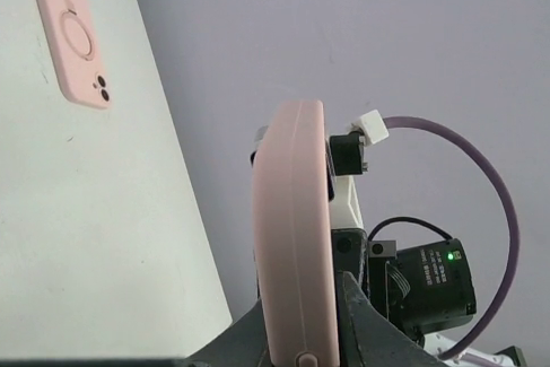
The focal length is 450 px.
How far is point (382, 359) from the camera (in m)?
0.077
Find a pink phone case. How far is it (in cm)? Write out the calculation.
Position in the image: (290, 216)
Edge pixels: (262, 300), (334, 295)
Span in the image = sqrt((334 - 262)^2 + (300 - 295)^2) = 72 px
Physical span: about 1.3 cm
Depth = focal length * physical span / span in the image = 450 * 1.3 / 72 = 8.1 cm
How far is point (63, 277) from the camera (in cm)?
42.6
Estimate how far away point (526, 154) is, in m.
0.742
